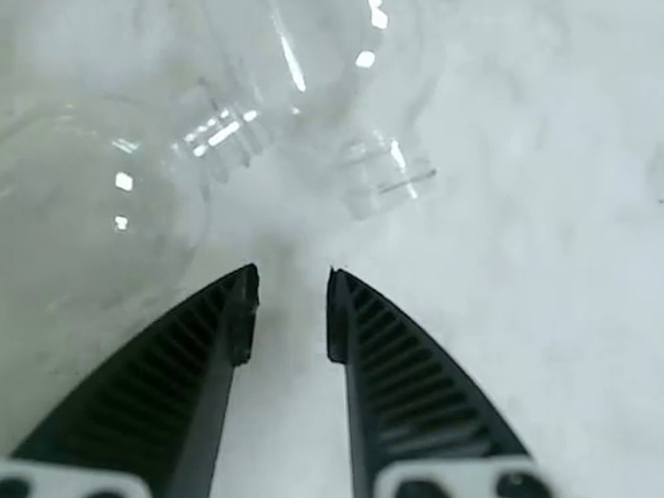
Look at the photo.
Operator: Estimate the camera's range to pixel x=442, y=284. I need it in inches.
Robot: Around 5.8 in
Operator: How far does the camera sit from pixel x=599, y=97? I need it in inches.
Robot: Around 6.0 in
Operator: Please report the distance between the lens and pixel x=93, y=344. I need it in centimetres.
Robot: Around 13.5 cm
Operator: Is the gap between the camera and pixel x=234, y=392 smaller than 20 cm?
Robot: Yep
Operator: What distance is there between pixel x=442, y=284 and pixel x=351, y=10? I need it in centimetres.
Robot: Around 6.9 cm
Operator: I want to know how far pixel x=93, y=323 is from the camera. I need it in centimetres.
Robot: Around 13.5 cm
